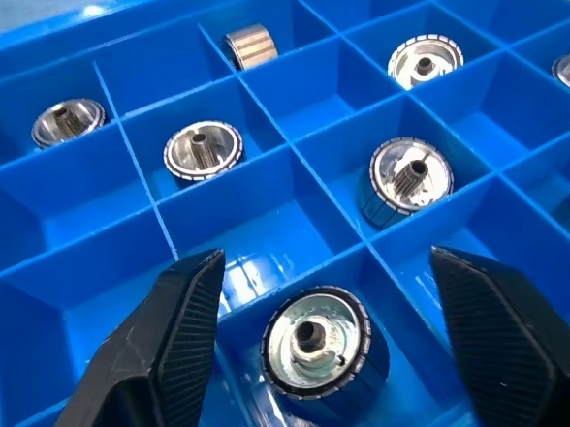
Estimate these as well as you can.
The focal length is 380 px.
Q1. In terms of distance to the camera, which is greater: the spot at (160, 387) or the spot at (145, 6)? Reply in plain English.
A1. That's the spot at (145, 6).

Q2. depth of the spot at (257, 144)
Give it in inches. Reply in plain English.
A2. Around 8 in.

Q3. Tell me the distance from the viewpoint to the spot at (447, 158). Give it in inches. Reply in plain English.
A3. 6 in, roughly.

Q4. Could you check which is nearer to the camera, the spot at (546, 351) or the spot at (389, 372)? Reply in plain English.
A4. The spot at (546, 351) is nearer the lens.

Q5. How far away does the spot at (357, 334) sit from the point where this was shot? Give it in inches. Reply in plain English.
A5. Depth: 4 in.

